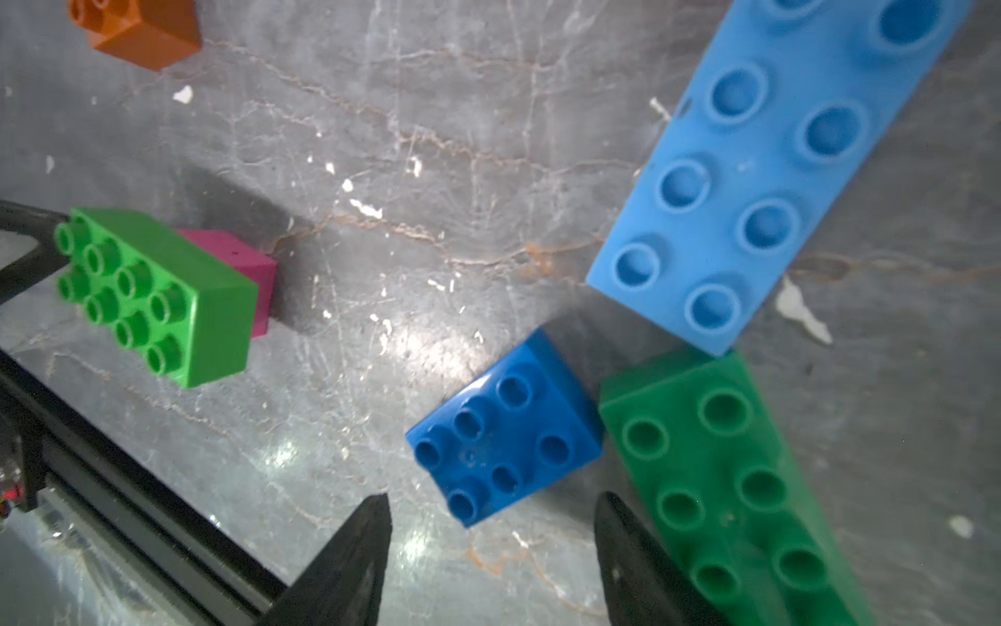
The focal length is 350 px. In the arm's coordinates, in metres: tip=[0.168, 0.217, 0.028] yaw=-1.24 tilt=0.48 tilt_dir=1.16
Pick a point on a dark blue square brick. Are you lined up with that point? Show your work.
Dark blue square brick: at (507, 428)
Where the gripper would land: (496, 506)
Error right in the image ≈ 0.002 m
Error up in the image ≈ 0.022 m
Image right, in the arm's axes = (cos(yaw), sin(yaw)) = (cos(-1.24), sin(-1.24)) = (0.325, -0.946)
Image up, in the arm's axes = (-sin(yaw), cos(yaw)) = (0.946, 0.325)
Move = error right * image right + error up * image up = 0.002 * (0.325, -0.946) + 0.022 * (0.946, 0.325) = (0.021, 0.005) m
Target = tip + move = (0.168, 0.217) + (0.021, 0.005) = (0.189, 0.222) m
Distance to move = sqrt(0.021^2 + 0.005^2) = 0.022 m
Lined up (within 0.02 m)? 0.022 >= 0.02, so no
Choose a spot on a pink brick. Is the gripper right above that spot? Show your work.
Pink brick: at (244, 265)
Where the gripper would land: (496, 506)
Error right in the image ≈ -0.100 m
Error up in the image ≈ 0.061 m
Image right, in the arm's axes = (cos(yaw), sin(yaw)) = (cos(-1.24), sin(-1.24)) = (0.325, -0.946)
Image up, in the arm's axes = (-sin(yaw), cos(yaw)) = (0.946, 0.325)
Move = error right * image right + error up * image up = -0.100 * (0.325, -0.946) + 0.061 * (0.946, 0.325) = (0.025, 0.114) m
Target = tip + move = (0.168, 0.217) + (0.025, 0.114) = (0.193, 0.331) m
Distance to move = sqrt(0.025^2 + 0.114^2) = 0.117 m
Lined up (within 0.02 m)? 0.117 >= 0.02, so no
